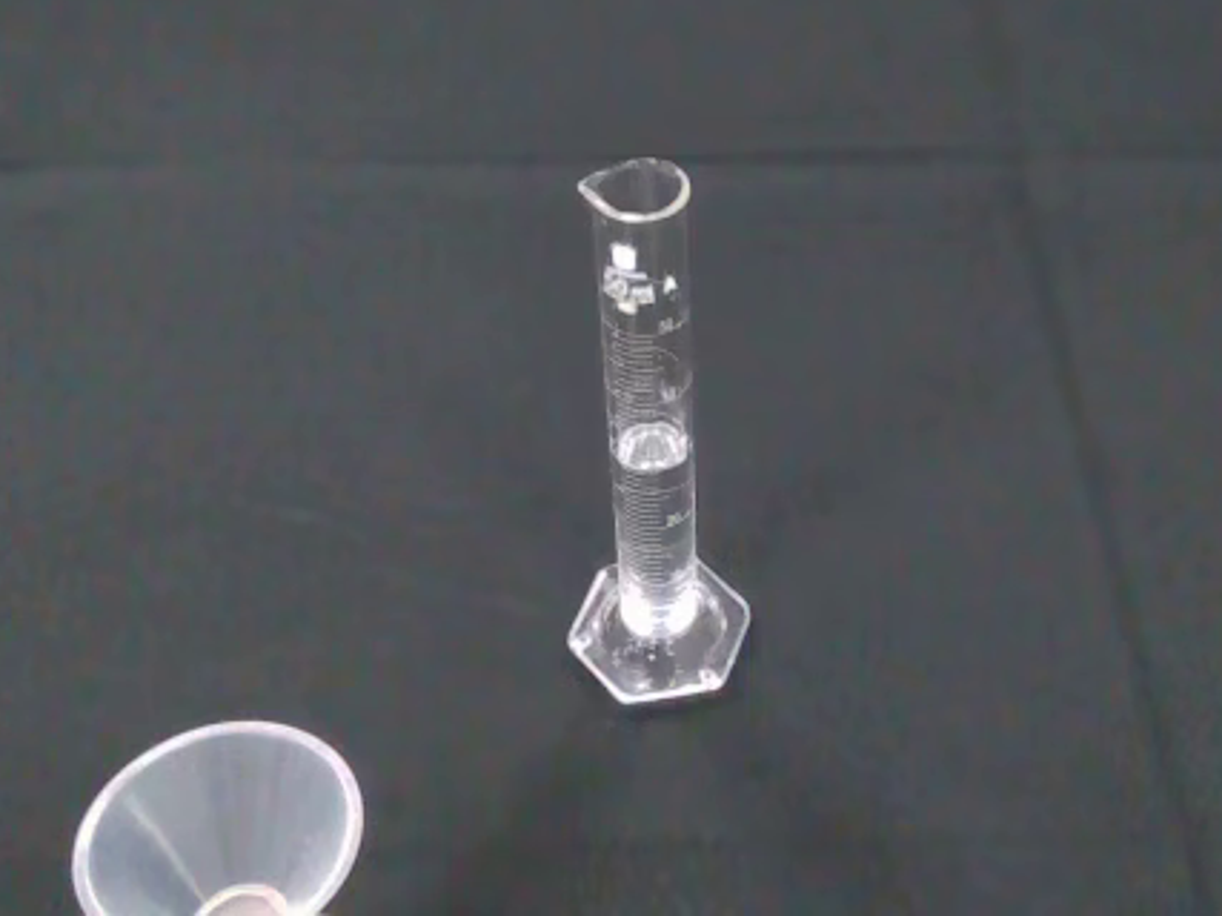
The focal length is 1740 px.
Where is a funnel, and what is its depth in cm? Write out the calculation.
Position in the image: (233, 817)
Edge pixels: (84, 818), (362, 818)
Span in pixels = 362 - 84 = 278 px
Physical span ≈ 6.3 cm
Distance from the camera = focal length × physical span / span in pixels = 1740 × 6.3 / 278 = 39.4 cm
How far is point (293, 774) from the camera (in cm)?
42.2
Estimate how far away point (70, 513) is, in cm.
64.0
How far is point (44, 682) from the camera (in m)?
0.586
